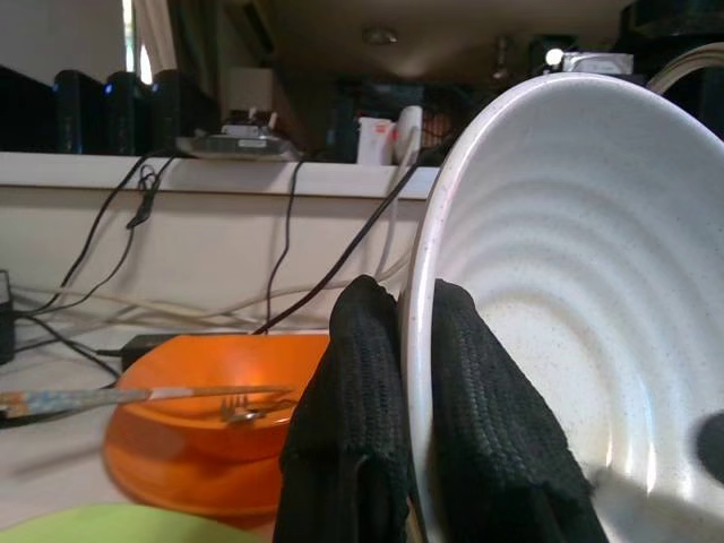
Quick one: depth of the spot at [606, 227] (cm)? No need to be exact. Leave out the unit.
15
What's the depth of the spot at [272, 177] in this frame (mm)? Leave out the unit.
525
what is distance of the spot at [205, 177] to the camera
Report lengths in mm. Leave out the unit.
526
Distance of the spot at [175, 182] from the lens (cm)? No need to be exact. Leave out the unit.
53
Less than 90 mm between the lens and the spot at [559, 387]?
No
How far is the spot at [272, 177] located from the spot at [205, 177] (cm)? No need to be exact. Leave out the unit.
8
